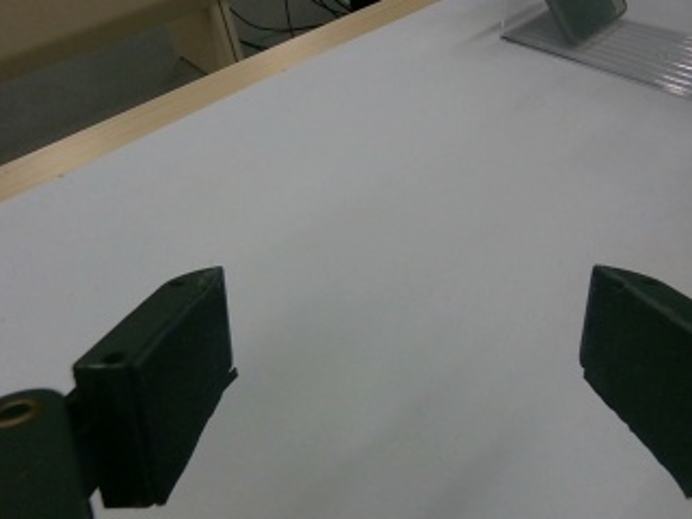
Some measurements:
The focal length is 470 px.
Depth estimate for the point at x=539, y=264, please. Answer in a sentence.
Measured from the camera, the point at x=539, y=264 is 24.0 cm away.

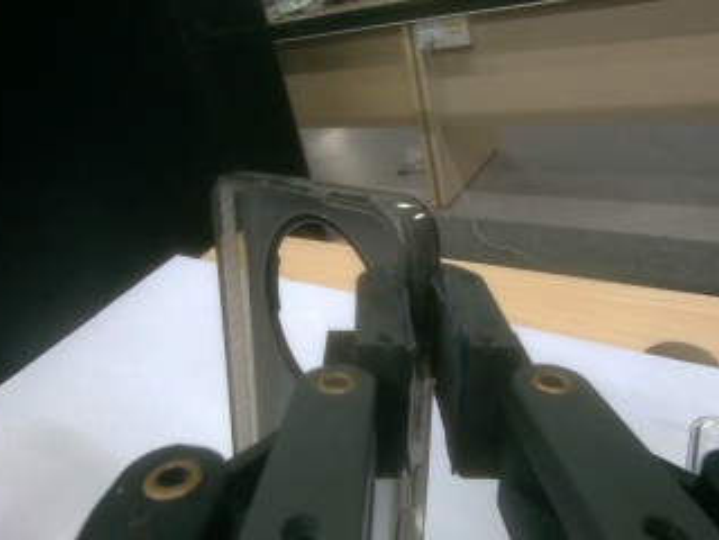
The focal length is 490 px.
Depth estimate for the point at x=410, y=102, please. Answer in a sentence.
Measured from the camera, the point at x=410, y=102 is 177.7 cm away.

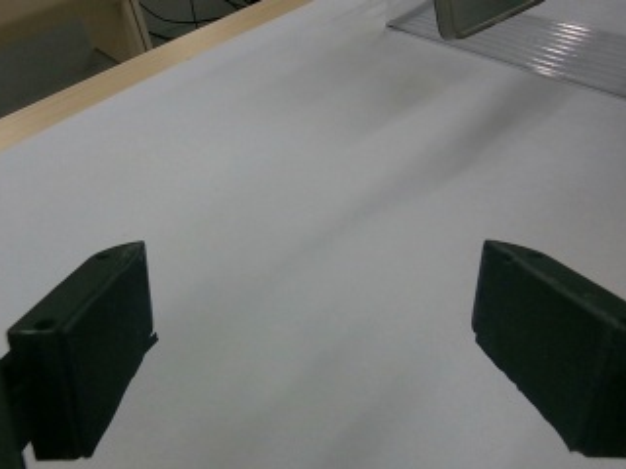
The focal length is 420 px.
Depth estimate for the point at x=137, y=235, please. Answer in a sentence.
Measured from the camera, the point at x=137, y=235 is 25.2 cm away.

